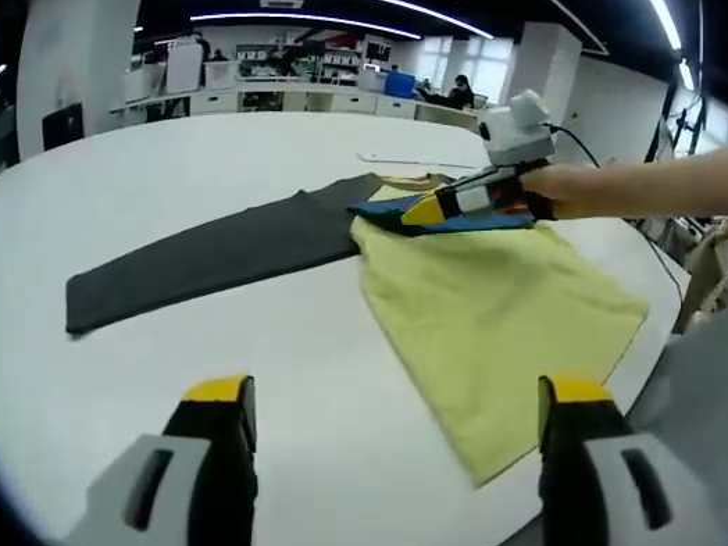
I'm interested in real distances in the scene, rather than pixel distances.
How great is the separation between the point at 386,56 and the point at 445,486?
5713mm

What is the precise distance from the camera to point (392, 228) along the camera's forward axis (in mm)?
330

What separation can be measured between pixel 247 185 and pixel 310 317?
0.871 feet

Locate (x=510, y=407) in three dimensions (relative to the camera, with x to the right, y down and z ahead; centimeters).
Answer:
(10.3, 9.9, 17.6)

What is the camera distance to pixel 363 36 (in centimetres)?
489.7

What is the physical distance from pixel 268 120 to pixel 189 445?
0.926 meters

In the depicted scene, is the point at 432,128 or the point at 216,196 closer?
the point at 216,196

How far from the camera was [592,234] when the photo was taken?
1.493 ft

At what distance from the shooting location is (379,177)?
0.453m

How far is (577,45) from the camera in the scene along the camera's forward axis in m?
2.447

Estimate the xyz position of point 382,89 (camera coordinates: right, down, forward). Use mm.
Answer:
(144, -1774, 2446)

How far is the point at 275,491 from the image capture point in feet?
0.422

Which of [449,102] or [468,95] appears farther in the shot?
[468,95]

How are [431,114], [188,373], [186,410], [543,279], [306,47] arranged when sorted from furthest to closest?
1. [306,47]
2. [431,114]
3. [543,279]
4. [188,373]
5. [186,410]

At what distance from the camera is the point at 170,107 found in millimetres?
3056

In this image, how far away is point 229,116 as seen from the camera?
820 millimetres

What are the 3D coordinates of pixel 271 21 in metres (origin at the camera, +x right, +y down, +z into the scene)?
(-2.081, -5.046, 4.114)

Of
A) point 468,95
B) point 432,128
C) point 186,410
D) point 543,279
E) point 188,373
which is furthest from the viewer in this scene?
point 468,95

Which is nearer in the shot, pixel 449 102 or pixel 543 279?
pixel 543 279

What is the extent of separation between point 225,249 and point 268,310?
8.8cm

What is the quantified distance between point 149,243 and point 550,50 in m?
4.697

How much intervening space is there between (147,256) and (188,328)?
10.7 cm

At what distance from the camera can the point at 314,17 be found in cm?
411.9
